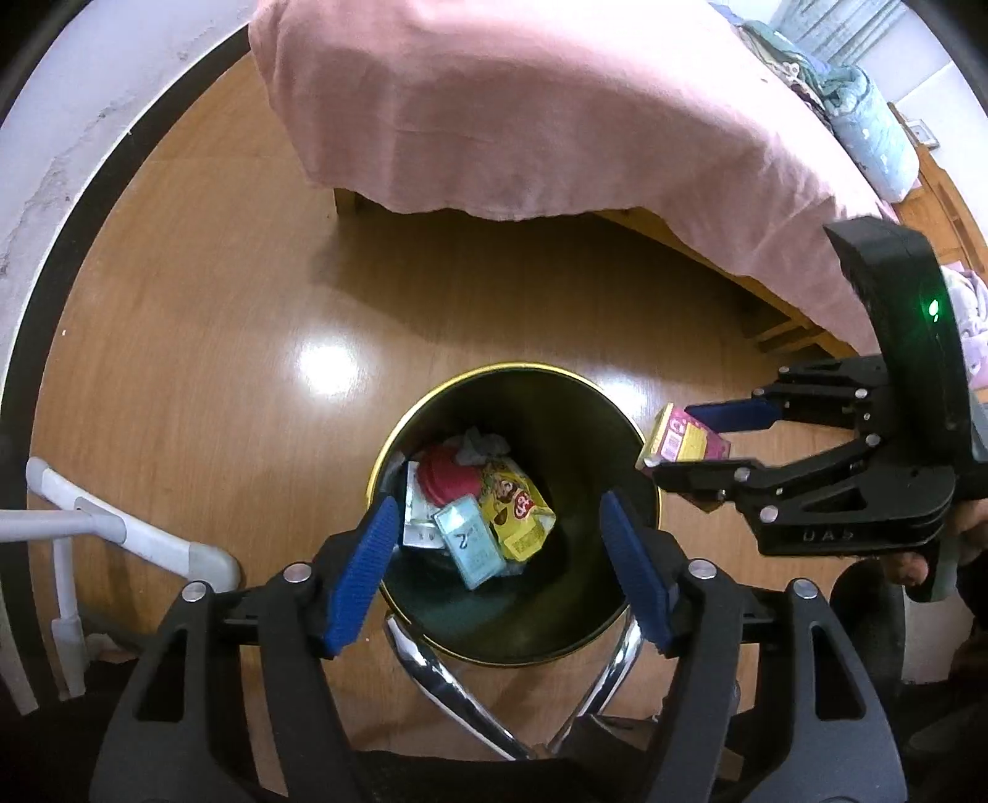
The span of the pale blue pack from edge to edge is 57 millimetres.
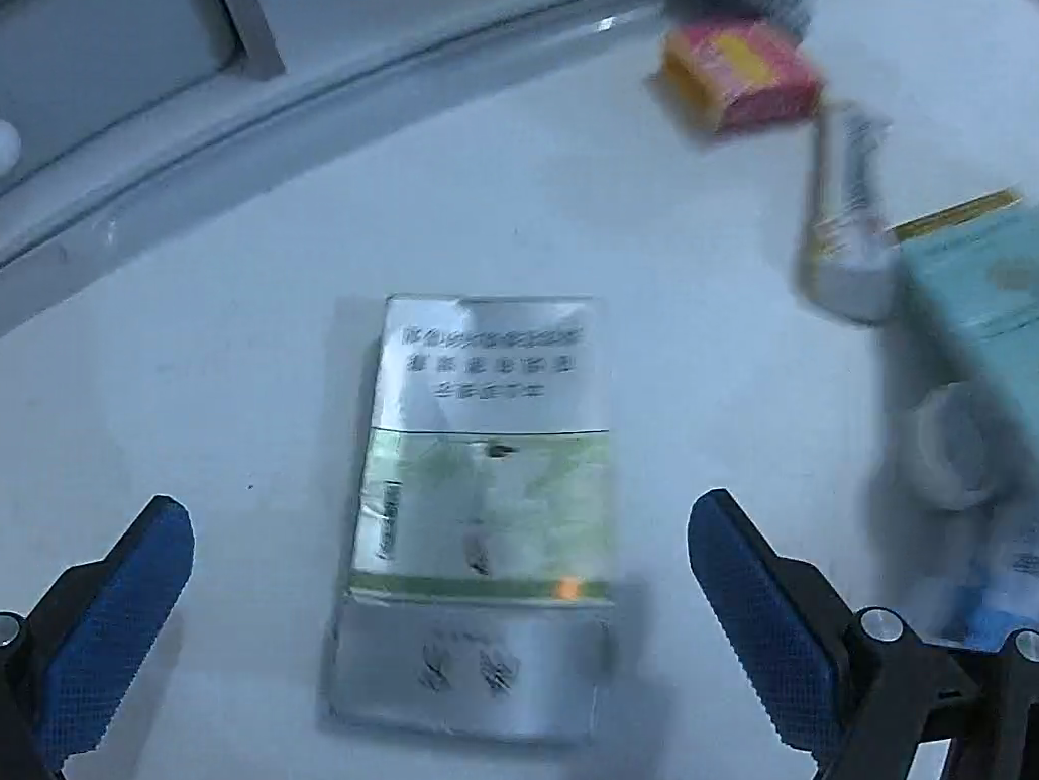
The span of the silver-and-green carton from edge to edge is 55 millimetres.
